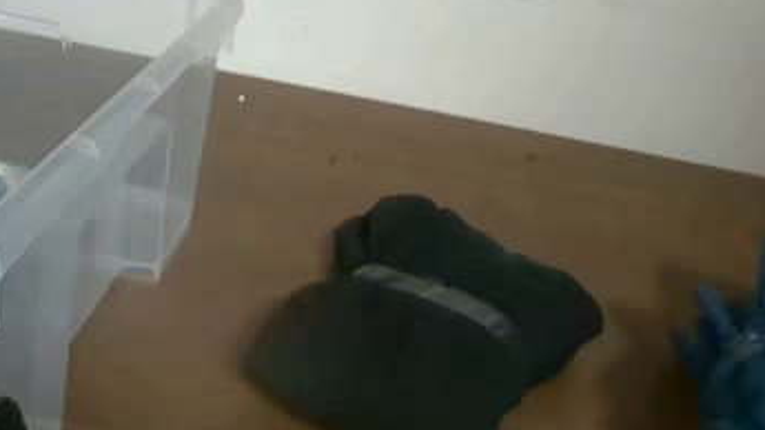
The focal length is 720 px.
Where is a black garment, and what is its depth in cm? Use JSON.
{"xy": [402, 360], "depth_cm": 29.7}
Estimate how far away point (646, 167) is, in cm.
62.0
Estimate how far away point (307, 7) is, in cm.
60.7
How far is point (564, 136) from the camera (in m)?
0.65
